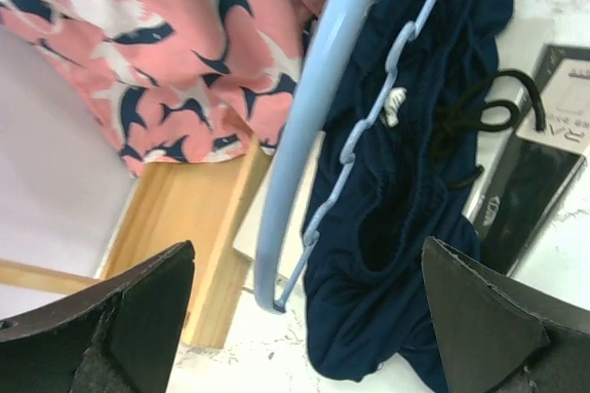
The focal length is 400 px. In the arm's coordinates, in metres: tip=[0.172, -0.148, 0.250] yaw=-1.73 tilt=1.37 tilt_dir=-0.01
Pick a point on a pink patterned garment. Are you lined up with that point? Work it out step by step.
Pink patterned garment: at (179, 45)
Where the gripper would land if lowered vertically: (483, 327)
Gap right in the picture ≈ -0.174 m
Gap up in the picture ≈ 0.243 m
Picture right, in the arm's axes = (cos(yaw), sin(yaw)) = (cos(-1.73), sin(-1.73)) = (-0.159, -0.987)
Picture up, in the arm's axes = (-sin(yaw), cos(yaw)) = (0.987, -0.159)
Move = gap right × picture right + gap up × picture up = -0.174 × (-0.159, -0.987) + 0.243 × (0.987, -0.159) = (0.268, 0.133) m
Target = tip + move = (0.172, -0.148) + (0.268, 0.133) = (0.440, -0.015) m
Length of the move = √(0.268² + 0.133²) = 0.299 m
Lined up (within 0.02 m)? 0.299 ≥ 0.02, so no
